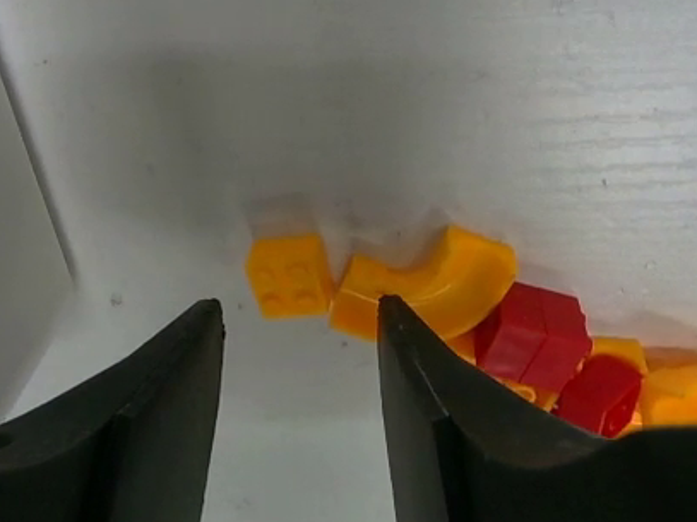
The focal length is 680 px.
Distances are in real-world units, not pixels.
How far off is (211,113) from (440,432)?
0.086 m

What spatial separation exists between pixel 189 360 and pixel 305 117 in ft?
0.180

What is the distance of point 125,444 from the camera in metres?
0.076

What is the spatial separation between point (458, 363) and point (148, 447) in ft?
0.151

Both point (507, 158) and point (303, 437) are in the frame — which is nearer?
point (507, 158)

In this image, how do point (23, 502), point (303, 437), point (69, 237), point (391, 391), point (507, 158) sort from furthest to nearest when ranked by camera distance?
point (303, 437), point (69, 237), point (507, 158), point (391, 391), point (23, 502)

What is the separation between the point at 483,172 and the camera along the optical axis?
13.9 cm

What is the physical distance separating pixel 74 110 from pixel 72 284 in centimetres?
4.9

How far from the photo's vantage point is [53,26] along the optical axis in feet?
0.420

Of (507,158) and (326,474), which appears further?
(326,474)

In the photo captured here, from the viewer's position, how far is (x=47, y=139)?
5.67 inches

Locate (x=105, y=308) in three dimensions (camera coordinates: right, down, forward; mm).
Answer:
(-63, 12, 174)

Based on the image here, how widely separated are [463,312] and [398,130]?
1.73 inches

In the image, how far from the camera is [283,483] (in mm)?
214

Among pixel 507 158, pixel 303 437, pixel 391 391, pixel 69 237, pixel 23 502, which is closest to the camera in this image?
pixel 23 502

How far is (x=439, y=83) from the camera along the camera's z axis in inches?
5.06

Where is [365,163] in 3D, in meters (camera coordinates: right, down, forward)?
(0.003, -0.020, 0.141)

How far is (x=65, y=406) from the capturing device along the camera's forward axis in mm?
88

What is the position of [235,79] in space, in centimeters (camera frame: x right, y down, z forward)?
(-2.2, -3.6, 13.2)

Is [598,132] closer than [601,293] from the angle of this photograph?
Yes

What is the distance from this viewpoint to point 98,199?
0.501 feet

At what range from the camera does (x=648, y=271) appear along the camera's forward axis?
151mm
